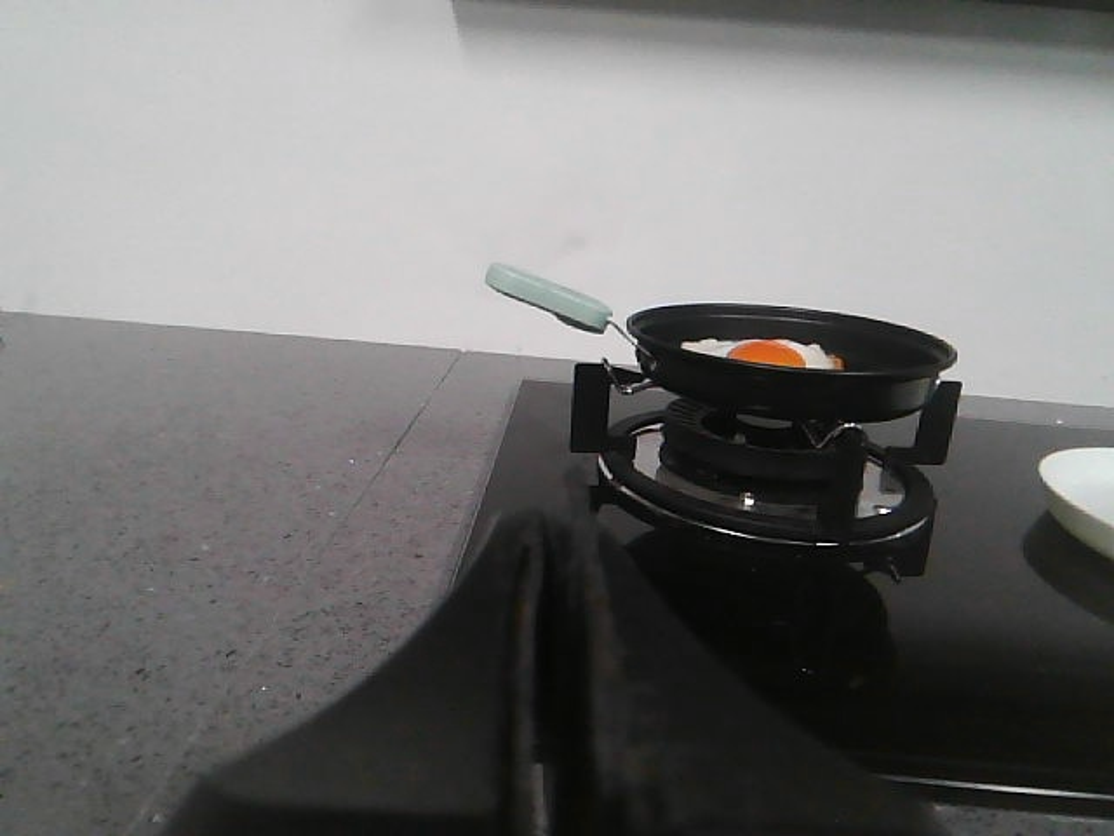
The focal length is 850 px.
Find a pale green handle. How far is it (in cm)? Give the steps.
Position in the image: (545, 296)
Endpoints: (486, 273), (610, 323)
Span in pixels = √((610 − 486)² + (323 − 273)²) = 134 px
True span ≈ 6.5 cm
Distance from the camera = focal length × true span ÷ span in pixels = 850 × 6.5 ÷ 134 = 41.2 cm
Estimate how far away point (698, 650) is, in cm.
7.9
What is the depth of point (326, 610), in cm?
32.2
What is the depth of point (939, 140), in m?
0.684
